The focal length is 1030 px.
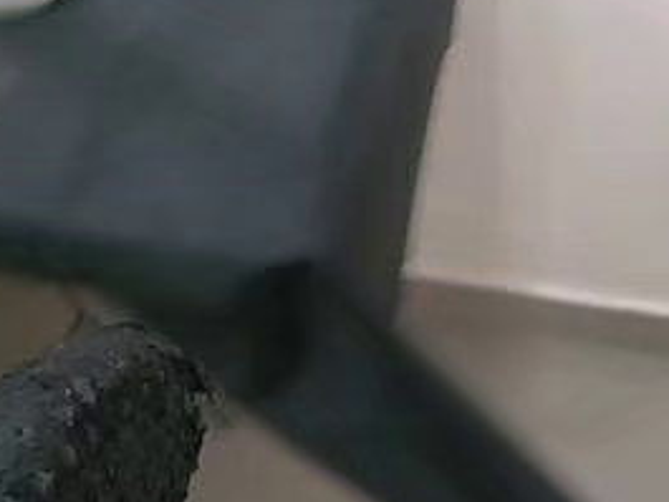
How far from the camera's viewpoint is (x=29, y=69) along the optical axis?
0.979ft

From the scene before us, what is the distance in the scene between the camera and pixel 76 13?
13.04 inches

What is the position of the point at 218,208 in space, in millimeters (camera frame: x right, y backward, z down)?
(-28, -251, -10)

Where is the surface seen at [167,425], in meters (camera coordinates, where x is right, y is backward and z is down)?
(-0.015, -0.095, 0.016)

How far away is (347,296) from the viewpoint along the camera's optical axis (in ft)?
0.80

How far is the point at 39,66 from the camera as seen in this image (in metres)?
0.30

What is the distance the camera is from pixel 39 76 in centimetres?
29.5

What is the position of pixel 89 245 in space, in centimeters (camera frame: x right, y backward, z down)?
(-5.4, -23.6, -0.1)

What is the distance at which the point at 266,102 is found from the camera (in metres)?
0.30

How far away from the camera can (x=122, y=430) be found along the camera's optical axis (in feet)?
0.28

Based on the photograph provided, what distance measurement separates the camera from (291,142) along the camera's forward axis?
281 millimetres

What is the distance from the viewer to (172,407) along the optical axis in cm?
9.6
